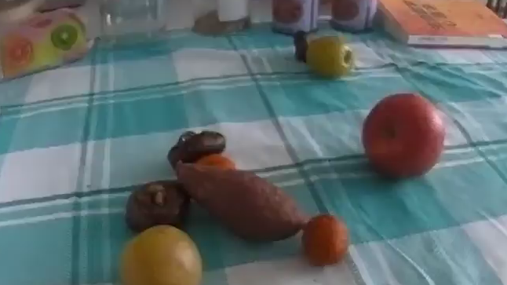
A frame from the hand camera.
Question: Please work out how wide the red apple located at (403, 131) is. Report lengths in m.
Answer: Approximately 0.065 metres

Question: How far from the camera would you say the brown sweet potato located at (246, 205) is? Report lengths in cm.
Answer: Approximately 31.3 centimetres

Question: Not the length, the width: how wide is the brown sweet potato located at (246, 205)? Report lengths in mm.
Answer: Approximately 38 millimetres

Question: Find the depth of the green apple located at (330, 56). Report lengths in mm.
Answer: Approximately 505 millimetres

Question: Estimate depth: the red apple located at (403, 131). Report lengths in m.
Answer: Approximately 0.353 metres

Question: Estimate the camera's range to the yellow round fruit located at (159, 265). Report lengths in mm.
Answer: Approximately 258 millimetres

